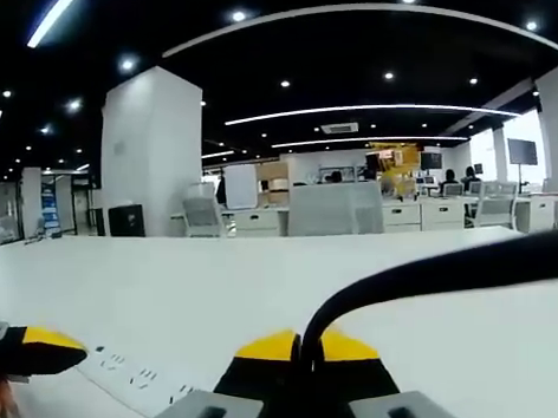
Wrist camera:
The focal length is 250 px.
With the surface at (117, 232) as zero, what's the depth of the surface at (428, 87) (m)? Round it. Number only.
1.4
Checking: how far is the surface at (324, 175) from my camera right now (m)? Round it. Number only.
5.2
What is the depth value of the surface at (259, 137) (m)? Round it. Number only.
5.2
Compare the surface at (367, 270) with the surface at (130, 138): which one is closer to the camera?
surface at (367, 270)
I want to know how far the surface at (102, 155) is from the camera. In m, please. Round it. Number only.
2.6
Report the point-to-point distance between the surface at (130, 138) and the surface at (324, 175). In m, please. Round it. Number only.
3.8
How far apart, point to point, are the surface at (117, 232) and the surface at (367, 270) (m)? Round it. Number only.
2.6
